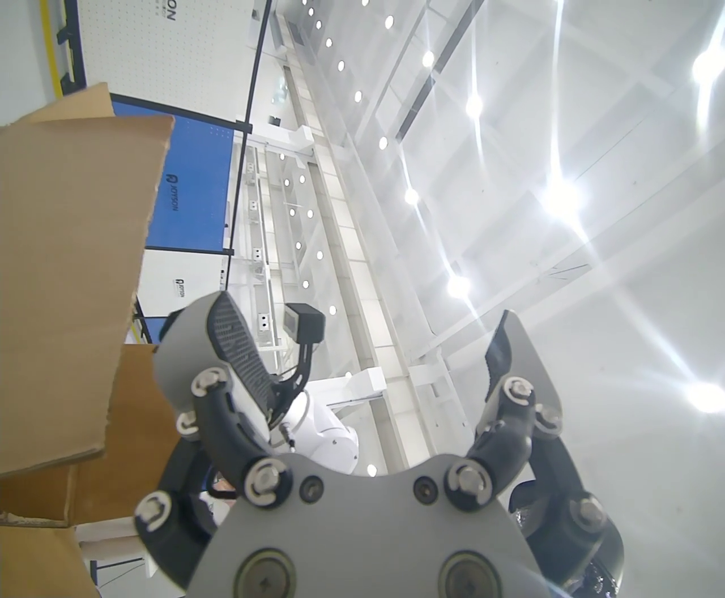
Input: How far does the camera sit from point x=90, y=88 (m)?
Output: 0.22 m
Input: Would you say point x=610, y=481 is behind point x=450, y=241, depth-wise, from the camera's view? Answer yes or no.
Output: no
Input: Quick one: point x=349, y=336 nearer the lens than point x=96, y=289? Answer yes or no.
Output: no
Input: How far is it from point x=96, y=289 over to point x=90, y=88 (m)?
Output: 0.26 m
